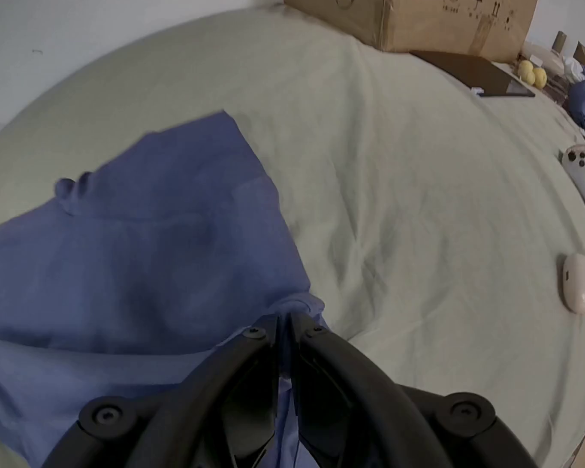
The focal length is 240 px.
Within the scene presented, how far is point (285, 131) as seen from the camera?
21.1 centimetres

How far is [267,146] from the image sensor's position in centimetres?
20.2

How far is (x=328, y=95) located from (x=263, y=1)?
749mm

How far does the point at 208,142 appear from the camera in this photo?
188 millimetres

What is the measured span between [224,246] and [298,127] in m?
0.135

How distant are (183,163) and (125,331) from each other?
13.3 centimetres

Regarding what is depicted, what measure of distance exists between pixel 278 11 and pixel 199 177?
677 mm

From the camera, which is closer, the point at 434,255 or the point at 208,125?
the point at 434,255

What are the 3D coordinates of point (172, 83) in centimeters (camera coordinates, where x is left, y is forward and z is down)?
(17.8, 28.3, -21.8)

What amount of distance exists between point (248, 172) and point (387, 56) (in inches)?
13.06

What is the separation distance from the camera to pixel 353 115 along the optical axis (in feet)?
0.725

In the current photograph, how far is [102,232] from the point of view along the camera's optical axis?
6.08 inches

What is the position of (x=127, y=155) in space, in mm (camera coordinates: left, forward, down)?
(153, 183, -69)

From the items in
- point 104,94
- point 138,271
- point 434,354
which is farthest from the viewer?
point 104,94

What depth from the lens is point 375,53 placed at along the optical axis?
309 mm

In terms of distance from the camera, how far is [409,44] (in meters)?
0.319

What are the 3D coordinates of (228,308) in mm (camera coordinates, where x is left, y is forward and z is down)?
(36, 134, 44)

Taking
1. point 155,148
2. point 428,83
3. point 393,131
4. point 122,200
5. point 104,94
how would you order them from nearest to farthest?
point 122,200 → point 155,148 → point 393,131 → point 428,83 → point 104,94

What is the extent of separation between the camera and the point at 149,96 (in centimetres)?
27.0

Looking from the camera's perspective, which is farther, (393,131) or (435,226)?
(393,131)

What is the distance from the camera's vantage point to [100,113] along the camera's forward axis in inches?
10.50

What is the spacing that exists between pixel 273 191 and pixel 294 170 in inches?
1.42

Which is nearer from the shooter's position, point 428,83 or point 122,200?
point 122,200
